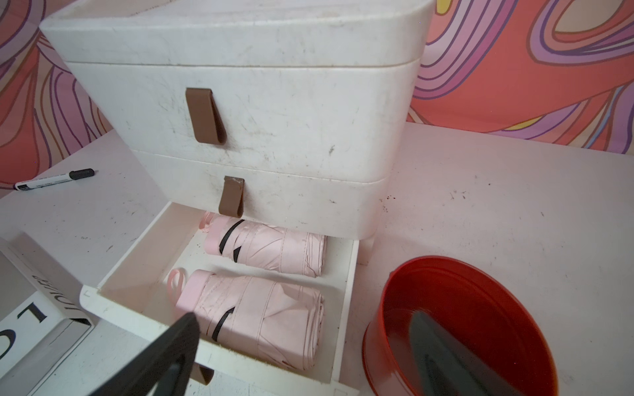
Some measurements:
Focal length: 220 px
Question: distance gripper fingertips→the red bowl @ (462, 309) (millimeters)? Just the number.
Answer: 166

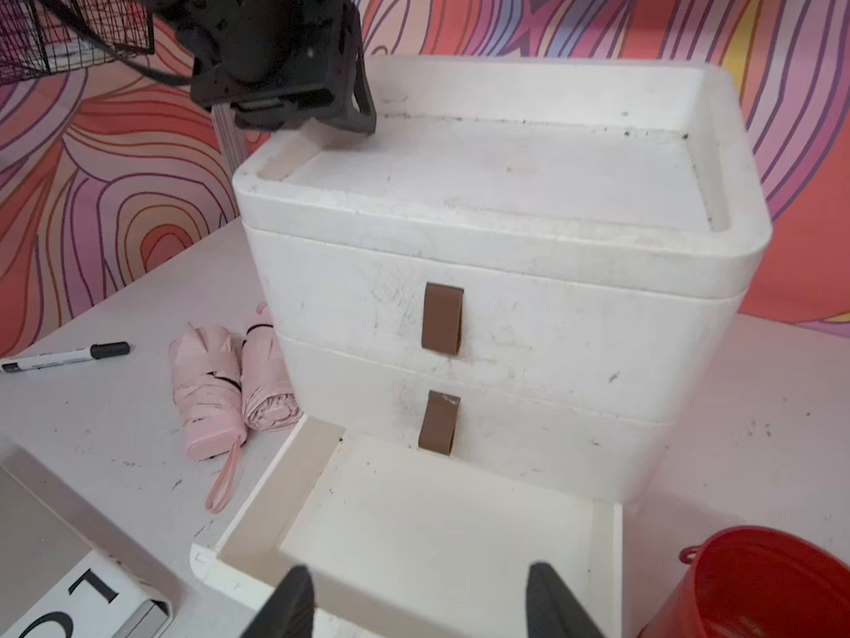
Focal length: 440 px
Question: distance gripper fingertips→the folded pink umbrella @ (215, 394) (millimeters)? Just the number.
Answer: 396

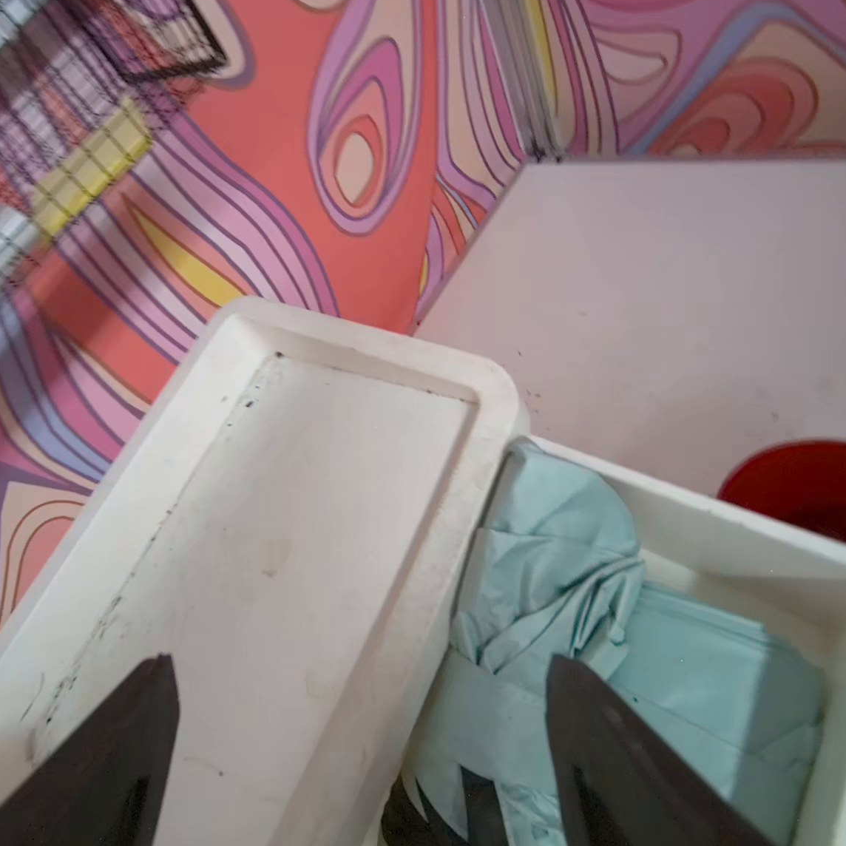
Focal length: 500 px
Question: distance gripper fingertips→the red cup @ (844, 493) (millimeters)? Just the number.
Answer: 316

